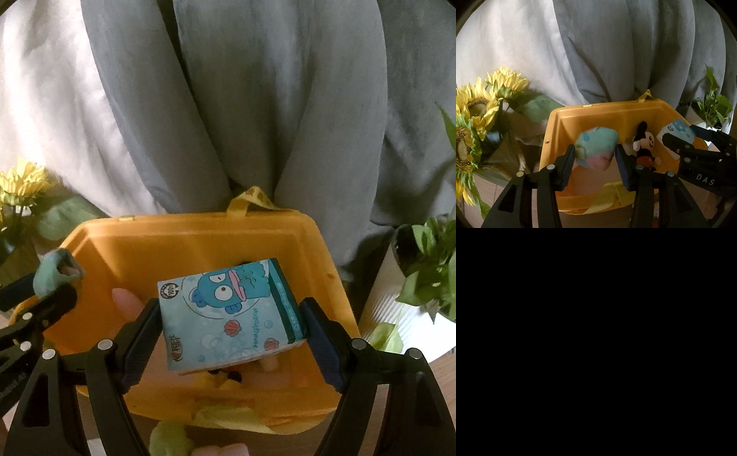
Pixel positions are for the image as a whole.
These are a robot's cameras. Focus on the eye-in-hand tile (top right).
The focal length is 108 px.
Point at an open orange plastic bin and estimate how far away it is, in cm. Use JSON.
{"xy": [589, 119], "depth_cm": 23.6}
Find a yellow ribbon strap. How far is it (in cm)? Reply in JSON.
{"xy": [609, 196], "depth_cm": 8.4}
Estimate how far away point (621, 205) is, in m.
0.082
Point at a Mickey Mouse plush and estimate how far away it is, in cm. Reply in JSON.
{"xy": [645, 145], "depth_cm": 24.0}
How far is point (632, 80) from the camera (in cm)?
23.0
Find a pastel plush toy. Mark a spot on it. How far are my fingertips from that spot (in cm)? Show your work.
Where the fingertips would meet: pixel (595, 147), depth: about 13.1 cm
Pastel plush toy: pixel (596, 149), depth: about 10.5 cm
Forward = object depth - fingertip depth = 10.5 - 13.1 = -2.6 cm
Right of the fingertips: about 0.1 cm
Down from the fingertips: about -0.5 cm
Distance = sqrt(forward^2 + right^2 + down^2) = sqrt((-2.6)^2 + 0.1^2 + (-0.5)^2) = 2.6 cm
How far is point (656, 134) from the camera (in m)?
0.283
